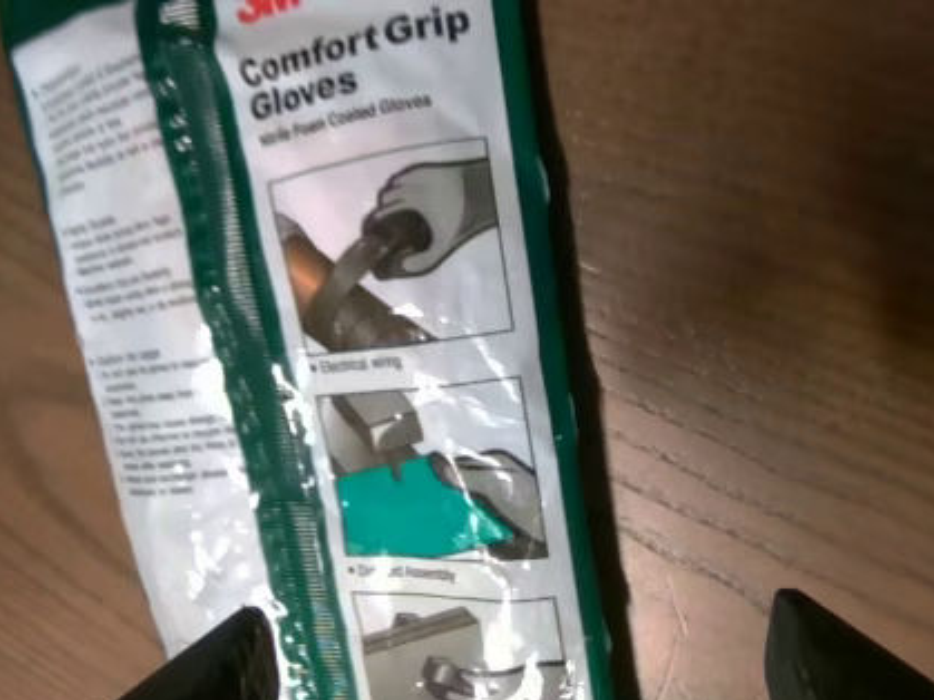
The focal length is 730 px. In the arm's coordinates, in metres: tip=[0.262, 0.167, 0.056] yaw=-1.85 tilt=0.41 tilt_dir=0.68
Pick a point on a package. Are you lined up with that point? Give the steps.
Package: at (297, 199)
Where the gripper would land: (614, 500)
Gap right in the image ≈ -0.067 m
Gap up in the image ≈ 0.063 m
Image right, in the arm's axes = (cos(yaw), sin(yaw)) = (cos(-1.85), sin(-1.85)) = (-0.276, -0.961)
Image up, in the arm's axes = (-sin(yaw), cos(yaw)) = (0.961, -0.276)
Move = gap right · image right + gap up · image up = -0.067 · (-0.276, -0.961) + 0.063 · (0.961, -0.276) = (0.079, 0.047) m
Goal = tip + move = (0.262, 0.167) + (0.079, 0.047) = (0.341, 0.214) m
Distance to move = √(0.079² + 0.047²) = 0.092 m
Lined up (within 0.02 m)? 0.092 ≥ 0.02, so no
